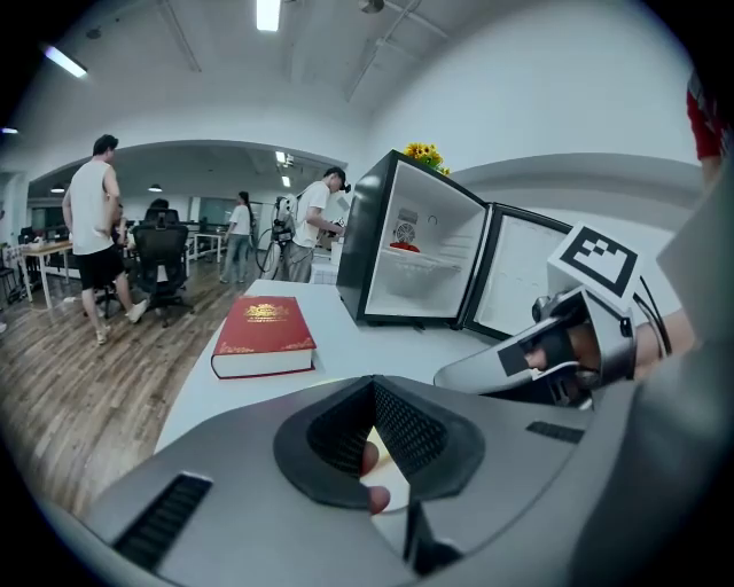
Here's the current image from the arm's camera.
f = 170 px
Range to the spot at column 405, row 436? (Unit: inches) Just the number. 3
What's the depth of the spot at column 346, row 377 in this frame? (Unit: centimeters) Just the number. 30
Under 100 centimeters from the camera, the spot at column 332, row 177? nope
